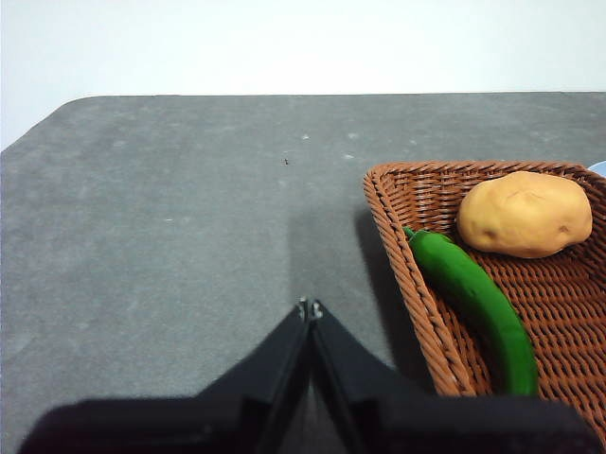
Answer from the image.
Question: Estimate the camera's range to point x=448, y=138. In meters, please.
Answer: 0.579 meters.

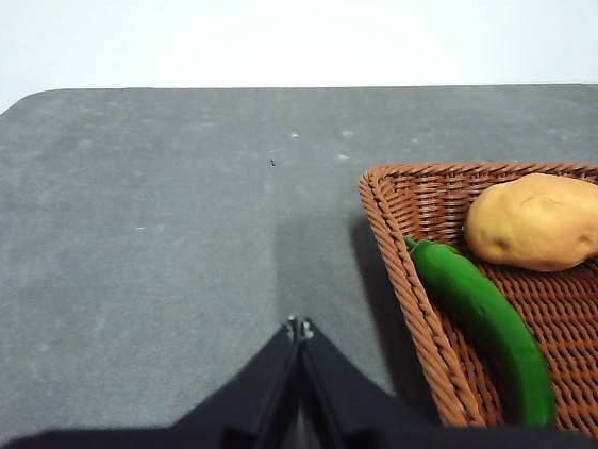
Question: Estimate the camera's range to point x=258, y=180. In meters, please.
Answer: 0.473 meters.

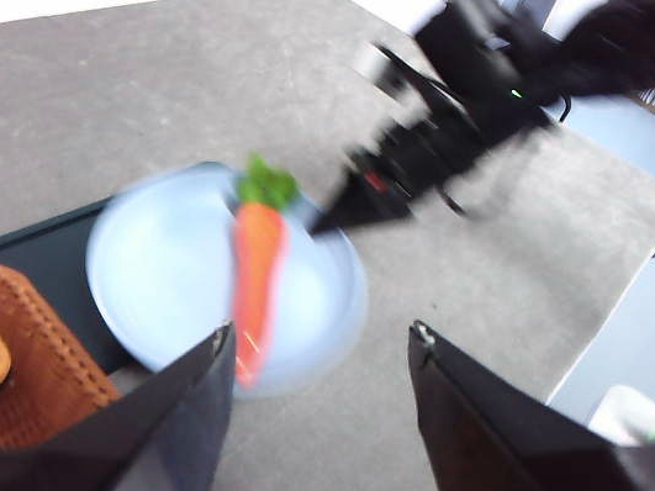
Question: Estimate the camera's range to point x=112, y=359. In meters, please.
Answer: 0.425 meters.

